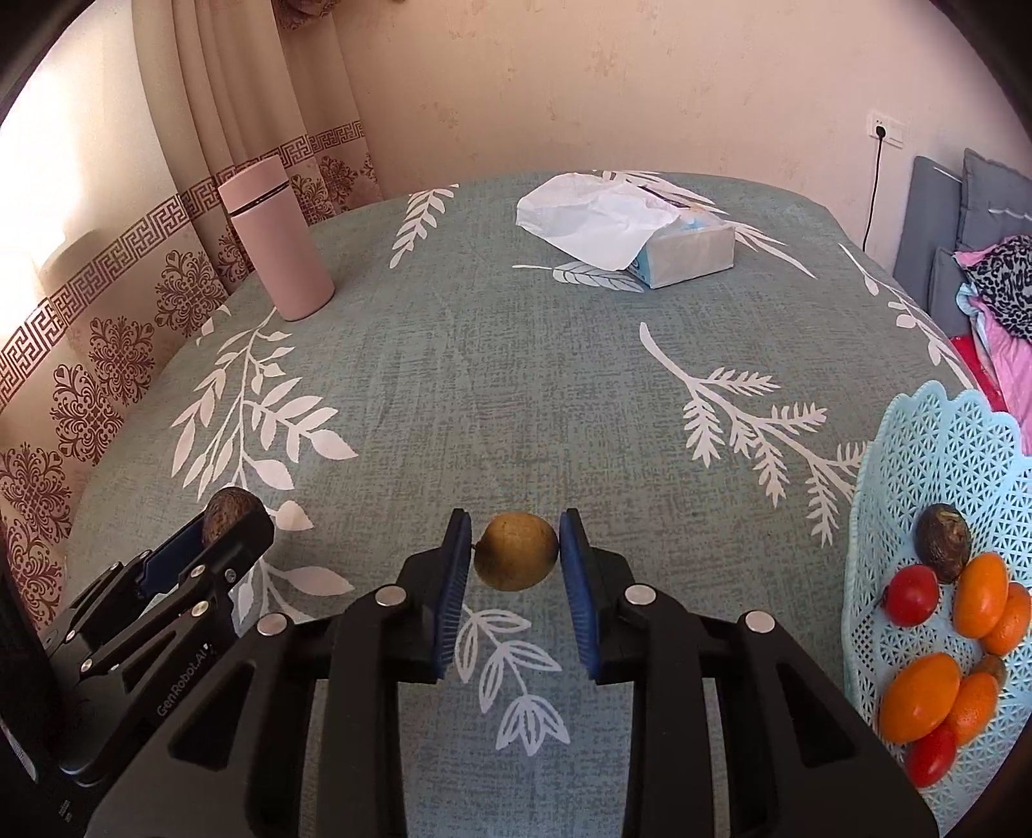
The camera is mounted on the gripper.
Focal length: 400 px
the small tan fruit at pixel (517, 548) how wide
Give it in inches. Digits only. 1.0
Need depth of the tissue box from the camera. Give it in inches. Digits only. 9.9
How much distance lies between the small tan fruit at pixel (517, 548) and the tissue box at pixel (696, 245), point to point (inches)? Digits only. 10.1
